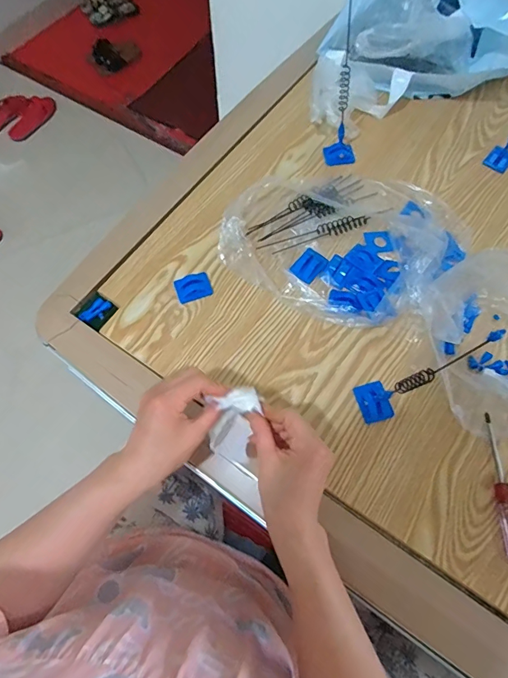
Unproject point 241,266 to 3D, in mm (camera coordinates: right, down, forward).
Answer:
(-16, -95, 550)

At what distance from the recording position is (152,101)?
185.9cm

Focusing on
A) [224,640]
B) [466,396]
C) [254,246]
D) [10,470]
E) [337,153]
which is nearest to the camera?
[224,640]

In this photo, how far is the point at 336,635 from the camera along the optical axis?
344 millimetres

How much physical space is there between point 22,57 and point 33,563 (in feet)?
8.352

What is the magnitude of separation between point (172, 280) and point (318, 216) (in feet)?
0.713

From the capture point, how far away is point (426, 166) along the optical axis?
24.94 inches

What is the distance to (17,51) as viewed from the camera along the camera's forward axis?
2058mm

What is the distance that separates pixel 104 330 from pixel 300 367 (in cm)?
24.8

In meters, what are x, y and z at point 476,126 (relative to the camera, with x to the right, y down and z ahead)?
(0.354, -0.338, 0.670)

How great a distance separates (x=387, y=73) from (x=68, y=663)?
810 millimetres

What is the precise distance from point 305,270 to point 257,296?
7.4cm

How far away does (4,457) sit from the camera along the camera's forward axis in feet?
4.425

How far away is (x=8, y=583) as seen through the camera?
35.6cm

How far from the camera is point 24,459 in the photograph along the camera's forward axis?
4.444 ft

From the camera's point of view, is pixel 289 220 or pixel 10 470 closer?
pixel 289 220

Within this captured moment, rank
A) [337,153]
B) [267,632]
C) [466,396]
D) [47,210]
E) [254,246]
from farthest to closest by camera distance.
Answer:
[47,210]
[337,153]
[254,246]
[466,396]
[267,632]

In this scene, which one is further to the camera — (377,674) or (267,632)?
(267,632)

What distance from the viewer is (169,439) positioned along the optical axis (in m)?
0.373

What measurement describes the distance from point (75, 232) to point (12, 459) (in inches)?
39.04

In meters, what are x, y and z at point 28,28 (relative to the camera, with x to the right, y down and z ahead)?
(-1.098, -1.509, 2.048)

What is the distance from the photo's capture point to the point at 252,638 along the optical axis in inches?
16.11

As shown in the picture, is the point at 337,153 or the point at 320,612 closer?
the point at 320,612
